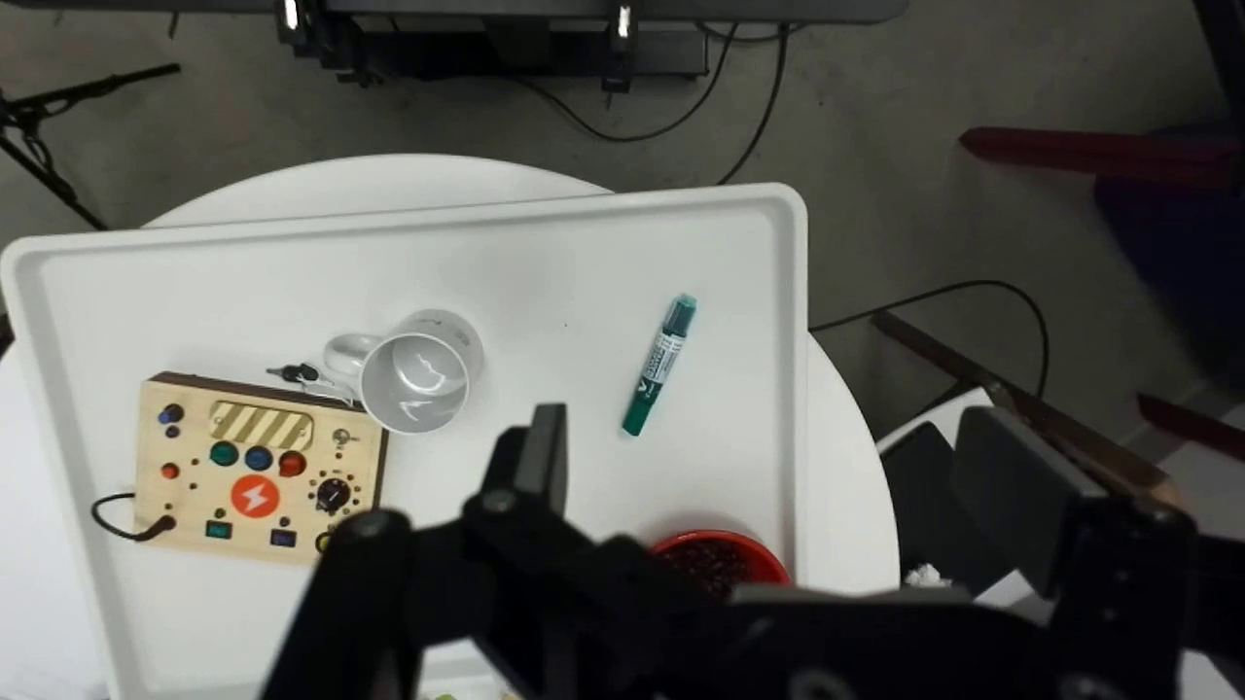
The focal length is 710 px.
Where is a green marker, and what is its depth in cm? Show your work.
Pixel: (667, 343)
Opposite edges: (627, 431), (690, 297)
Size in pixels = sqrt((690 - 627)^2 + (431 - 297)^2) = 148 px
Real size: about 13.5 cm
Depth = focal length * real size / size in pixels = 710 * 13.5 / 148 = 64.8 cm
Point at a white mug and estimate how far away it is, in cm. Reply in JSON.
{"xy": [409, 367], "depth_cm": 62.1}
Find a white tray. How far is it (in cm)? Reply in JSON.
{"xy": [200, 299], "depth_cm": 60.6}
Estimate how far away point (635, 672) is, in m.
0.083
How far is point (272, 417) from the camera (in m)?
0.601
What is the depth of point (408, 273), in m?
0.615
